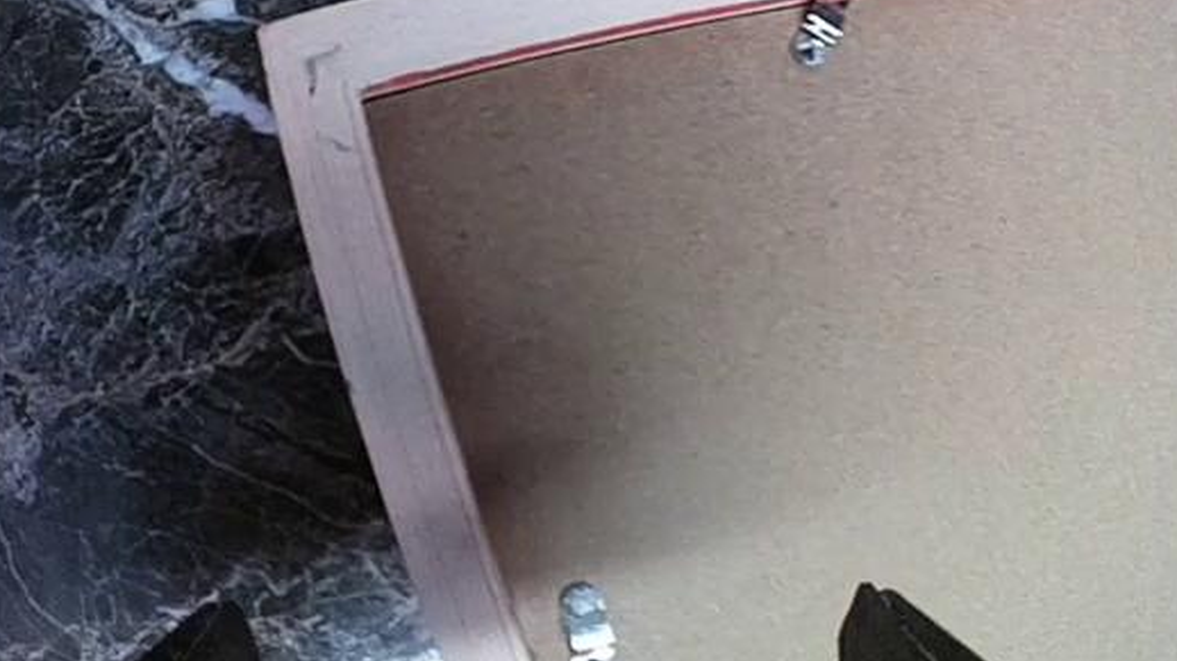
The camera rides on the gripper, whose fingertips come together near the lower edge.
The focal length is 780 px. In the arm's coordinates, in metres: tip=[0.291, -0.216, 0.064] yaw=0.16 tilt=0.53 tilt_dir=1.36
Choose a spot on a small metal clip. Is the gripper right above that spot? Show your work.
Small metal clip: at (585, 609)
Where the gripper would land: (504, 559)
Offset right in the image: about 0.017 m
Offset up in the image: about -0.015 m
Image right, in the arm's axes = (cos(yaw), sin(yaw)) = (cos(0.16), sin(0.16)) = (0.987, 0.159)
Image up, in the arm's axes = (-sin(yaw), cos(yaw)) = (-0.159, 0.987)
Move = offset right * image right + offset up * image up = 0.017 * (0.987, 0.159) + (-0.015) * (-0.159, 0.987) = (0.019, -0.012) m
New position = tip + move = (0.291, -0.216) + (0.019, -0.012) = (0.310, -0.228) m
Distance to move = sqrt(0.019^2 + (-0.012)^2) = 0.022 m
Lined up (within 0.02 m)? 0.022 >= 0.02, so no
